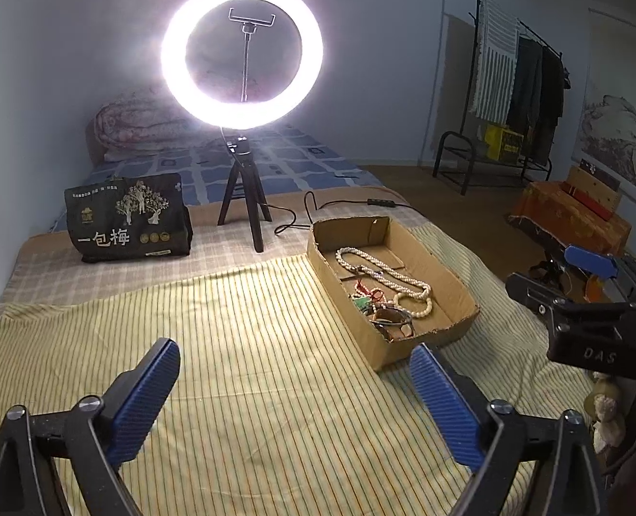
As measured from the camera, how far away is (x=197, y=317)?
1.261 feet

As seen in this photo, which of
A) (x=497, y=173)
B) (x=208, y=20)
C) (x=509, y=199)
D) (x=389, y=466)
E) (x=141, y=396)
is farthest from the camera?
(x=497, y=173)

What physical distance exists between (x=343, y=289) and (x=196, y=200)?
0.510 metres

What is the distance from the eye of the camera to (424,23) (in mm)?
1575

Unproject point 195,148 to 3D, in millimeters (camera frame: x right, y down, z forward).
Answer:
(-503, -459, 1101)

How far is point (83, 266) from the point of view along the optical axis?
0.427 m

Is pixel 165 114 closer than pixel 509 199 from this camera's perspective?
Yes

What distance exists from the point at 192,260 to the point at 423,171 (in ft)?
6.936

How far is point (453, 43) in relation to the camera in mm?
1725

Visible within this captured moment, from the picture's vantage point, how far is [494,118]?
5.816ft

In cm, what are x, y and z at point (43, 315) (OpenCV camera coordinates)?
(-43.2, 9.2, 31.4)

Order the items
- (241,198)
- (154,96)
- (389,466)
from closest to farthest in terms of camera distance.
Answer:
(389,466) → (241,198) → (154,96)

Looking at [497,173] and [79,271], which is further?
[497,173]

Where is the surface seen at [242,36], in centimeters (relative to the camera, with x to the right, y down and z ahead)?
(-11.1, -35.2, 36.3)

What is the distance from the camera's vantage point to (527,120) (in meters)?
1.807

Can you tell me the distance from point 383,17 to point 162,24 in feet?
4.561

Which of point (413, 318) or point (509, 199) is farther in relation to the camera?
point (509, 199)

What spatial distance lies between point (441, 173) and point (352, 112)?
0.834 metres

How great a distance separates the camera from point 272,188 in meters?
0.810

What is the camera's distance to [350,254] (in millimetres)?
531

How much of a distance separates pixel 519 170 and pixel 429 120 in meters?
1.396

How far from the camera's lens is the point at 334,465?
0.806ft

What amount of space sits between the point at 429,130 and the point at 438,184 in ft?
1.746
